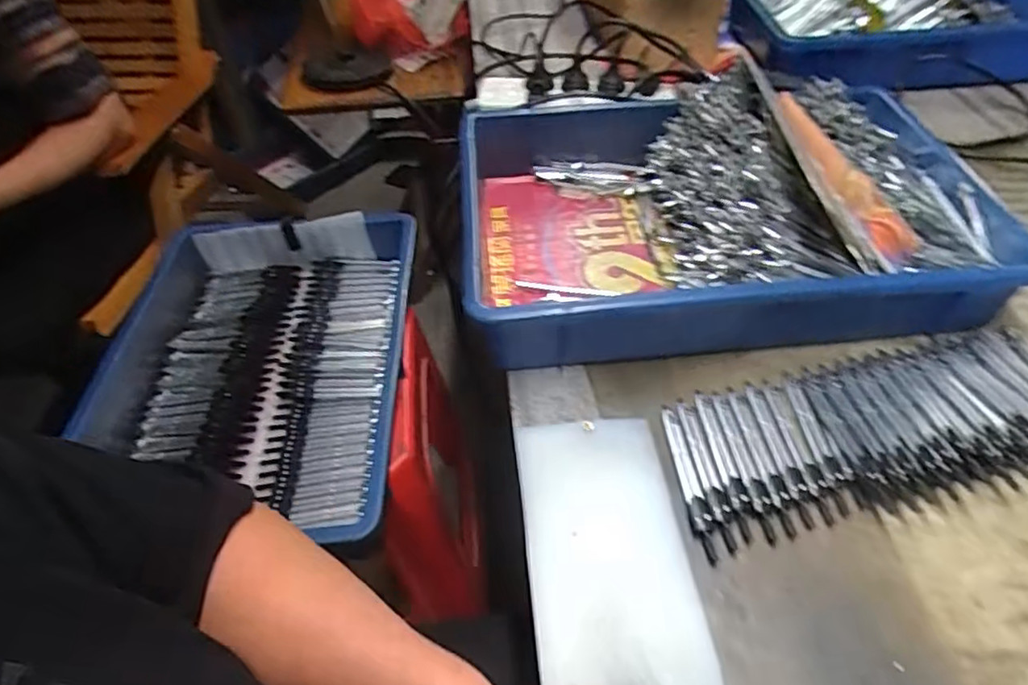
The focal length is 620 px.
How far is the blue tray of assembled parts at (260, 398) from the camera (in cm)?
66.9
